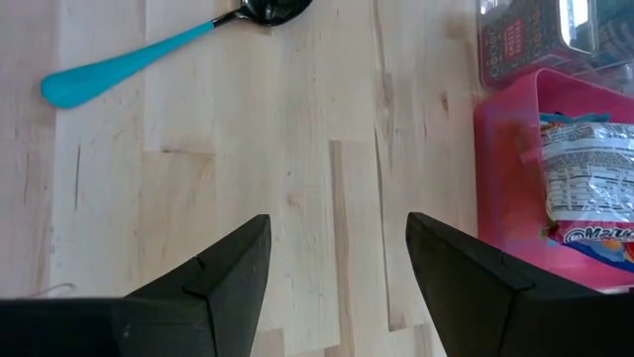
Prompt: Point to a spoon handle, then give the depth in meters.
Response: 120,67, 0.204 meters

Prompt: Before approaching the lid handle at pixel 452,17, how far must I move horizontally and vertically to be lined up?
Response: I can't find the lid handle in this picture.

